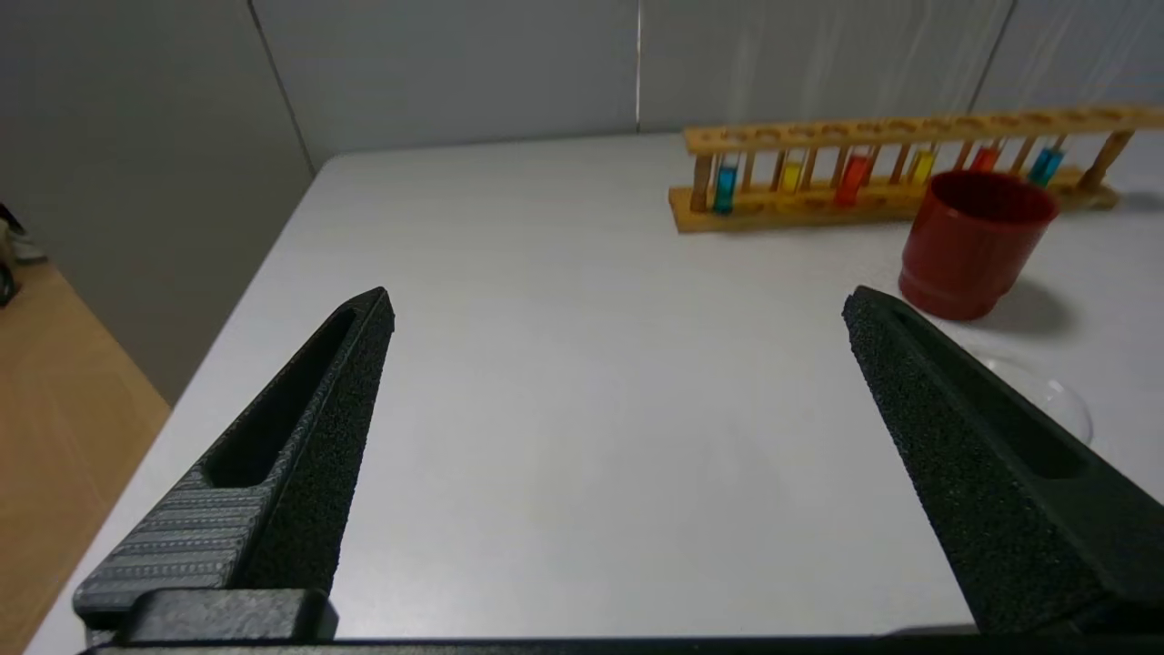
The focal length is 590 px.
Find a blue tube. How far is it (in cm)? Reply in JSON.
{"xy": [725, 180], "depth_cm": 52.0}
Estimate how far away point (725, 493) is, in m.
0.344
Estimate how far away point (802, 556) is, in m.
0.314
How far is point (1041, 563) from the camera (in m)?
0.071
